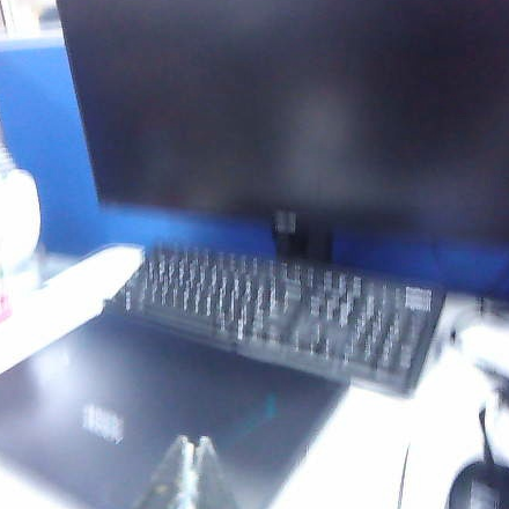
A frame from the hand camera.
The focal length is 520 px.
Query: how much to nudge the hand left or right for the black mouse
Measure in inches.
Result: 7.3 inches right
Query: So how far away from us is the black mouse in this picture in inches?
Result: approx. 15.2 inches
